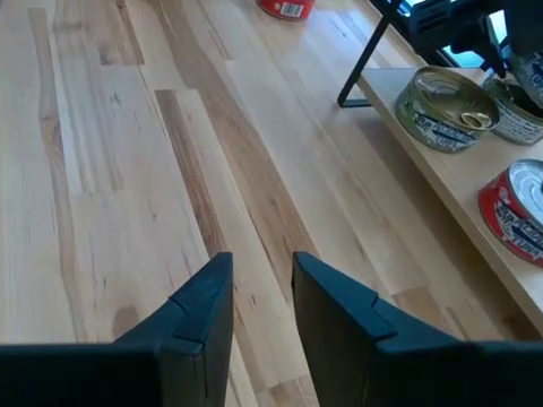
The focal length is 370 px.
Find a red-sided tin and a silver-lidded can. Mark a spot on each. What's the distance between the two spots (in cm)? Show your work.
Red-sided tin: at (534, 198), depth ≈ 27.9 cm
Silver-lidded can: at (446, 109), depth ≈ 32.4 cm
Difference across the image ≈ 9.0 cm
Depth difference = 32.4 − 27.9 = 4.5 cm
Straight-line distance = √(difference across the image² + depth difference²) = √(9.0² + 4.5²) = 10.1 cm
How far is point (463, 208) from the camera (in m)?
0.301
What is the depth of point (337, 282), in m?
0.083
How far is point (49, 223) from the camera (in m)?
0.256
